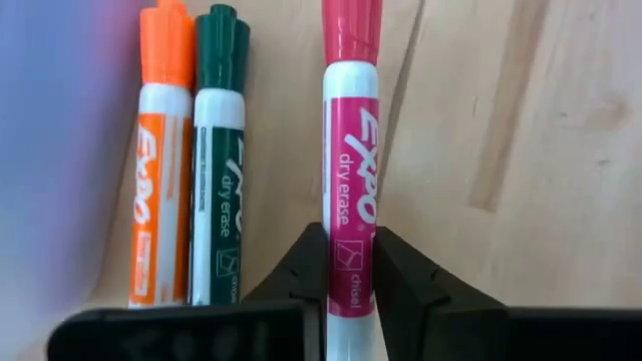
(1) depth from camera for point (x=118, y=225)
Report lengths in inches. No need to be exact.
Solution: ~5 inches
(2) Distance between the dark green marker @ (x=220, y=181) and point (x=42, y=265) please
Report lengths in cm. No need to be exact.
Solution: ~6 centimeters
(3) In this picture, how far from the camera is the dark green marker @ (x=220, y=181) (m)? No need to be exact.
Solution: ~0.11 meters
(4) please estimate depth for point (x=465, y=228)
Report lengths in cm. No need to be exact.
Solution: ~12 centimeters
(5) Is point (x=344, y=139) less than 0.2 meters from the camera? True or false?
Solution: true
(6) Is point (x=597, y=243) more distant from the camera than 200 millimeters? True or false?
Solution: false
